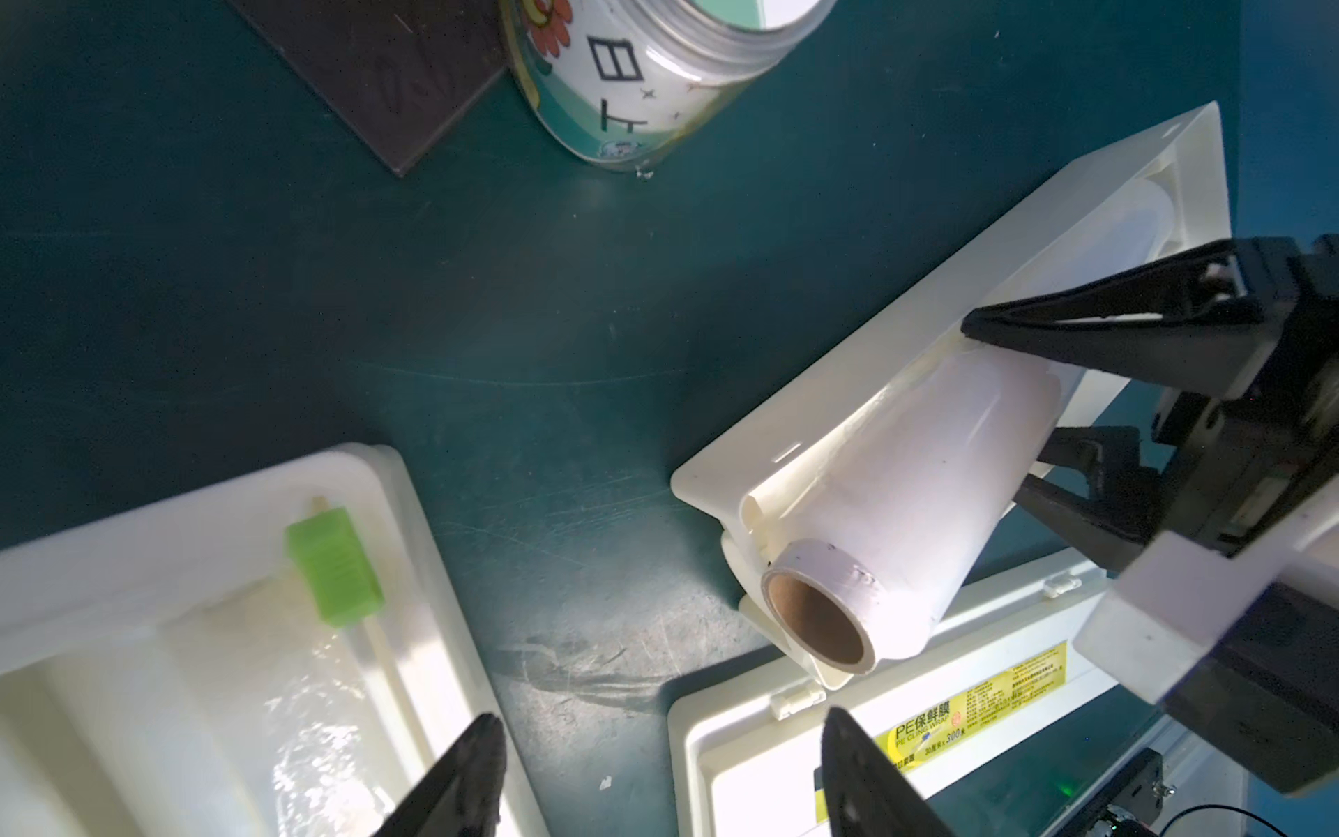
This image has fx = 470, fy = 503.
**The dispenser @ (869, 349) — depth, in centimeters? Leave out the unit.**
20.8

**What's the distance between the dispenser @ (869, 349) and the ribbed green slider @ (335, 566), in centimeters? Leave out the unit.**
20.5

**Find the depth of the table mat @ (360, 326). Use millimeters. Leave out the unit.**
162

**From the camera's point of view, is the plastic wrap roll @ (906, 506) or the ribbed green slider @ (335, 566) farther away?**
plastic wrap roll

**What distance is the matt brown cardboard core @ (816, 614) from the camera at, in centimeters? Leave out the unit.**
15.1

